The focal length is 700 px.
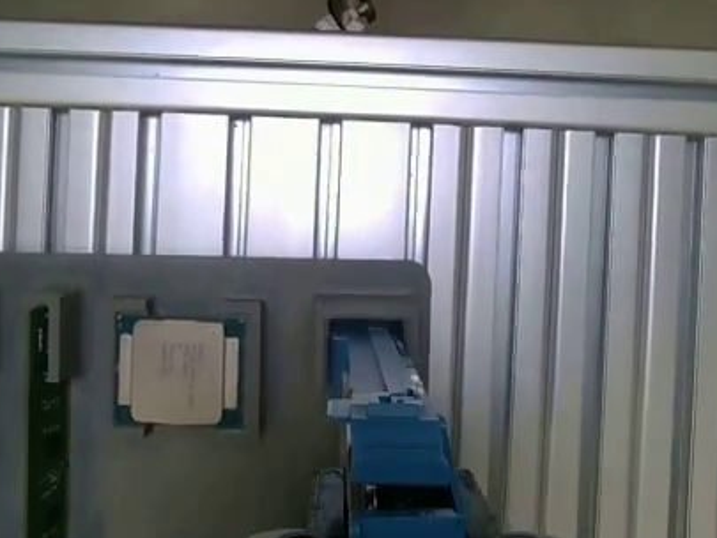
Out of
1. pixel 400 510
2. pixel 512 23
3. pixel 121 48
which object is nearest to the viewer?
pixel 400 510

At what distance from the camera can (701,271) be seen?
308 mm

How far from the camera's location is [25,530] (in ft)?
0.886

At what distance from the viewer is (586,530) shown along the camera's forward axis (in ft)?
1.024

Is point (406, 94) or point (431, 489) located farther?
point (406, 94)

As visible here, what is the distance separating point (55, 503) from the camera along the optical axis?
0.946ft

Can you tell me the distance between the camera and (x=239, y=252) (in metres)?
0.302

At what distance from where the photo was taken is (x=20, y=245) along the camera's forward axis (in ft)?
0.975

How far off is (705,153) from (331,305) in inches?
6.96

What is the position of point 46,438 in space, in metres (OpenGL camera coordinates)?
(-0.125, -0.068, -0.280)

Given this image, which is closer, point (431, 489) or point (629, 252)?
point (431, 489)

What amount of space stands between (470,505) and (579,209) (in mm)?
212

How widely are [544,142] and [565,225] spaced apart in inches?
1.47

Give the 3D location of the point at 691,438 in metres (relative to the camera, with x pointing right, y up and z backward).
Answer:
(0.145, -0.073, -0.311)

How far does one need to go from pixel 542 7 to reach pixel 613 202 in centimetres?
94.0

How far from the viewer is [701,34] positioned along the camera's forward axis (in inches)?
45.16

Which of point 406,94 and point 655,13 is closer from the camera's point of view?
point 406,94

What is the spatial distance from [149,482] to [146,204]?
11.8cm

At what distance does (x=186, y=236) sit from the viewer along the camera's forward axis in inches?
11.79

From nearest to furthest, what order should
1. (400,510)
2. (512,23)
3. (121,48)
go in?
(400,510), (121,48), (512,23)

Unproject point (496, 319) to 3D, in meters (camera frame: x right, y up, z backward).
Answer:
(0.060, -0.021, -0.306)

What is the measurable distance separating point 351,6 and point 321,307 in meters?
0.540

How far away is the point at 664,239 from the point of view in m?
0.306
